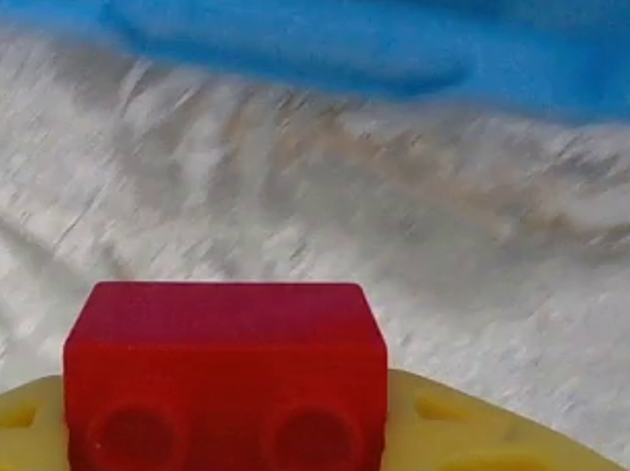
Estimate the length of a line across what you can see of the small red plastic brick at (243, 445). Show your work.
True size: about 2.9 cm
Edge pixels: (70, 445), (382, 445)
Apparent size = 382 - 70 = 312 px
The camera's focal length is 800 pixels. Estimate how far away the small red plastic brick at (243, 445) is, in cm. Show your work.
Distance = focal length * true size / apparent size = 800 * 2.9 / 312 = 7.4 cm
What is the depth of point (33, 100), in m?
0.214
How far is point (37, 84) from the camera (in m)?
0.214
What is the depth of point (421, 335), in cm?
21.2
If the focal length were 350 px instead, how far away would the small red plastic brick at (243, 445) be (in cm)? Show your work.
Distance = focal length * true size / apparent size = 350 * 2.9 / 312 = 3.3 cm
